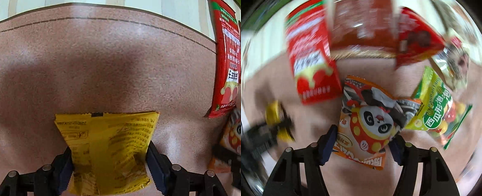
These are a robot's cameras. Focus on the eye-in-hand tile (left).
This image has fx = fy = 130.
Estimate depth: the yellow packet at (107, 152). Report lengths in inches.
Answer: 3.5 in
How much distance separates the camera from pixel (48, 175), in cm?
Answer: 5.4 cm
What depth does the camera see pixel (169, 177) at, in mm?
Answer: 61 mm
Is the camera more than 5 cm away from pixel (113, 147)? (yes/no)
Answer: yes
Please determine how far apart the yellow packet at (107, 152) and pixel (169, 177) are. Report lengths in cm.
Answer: 5.0 cm
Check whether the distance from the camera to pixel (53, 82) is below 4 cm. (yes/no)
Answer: no
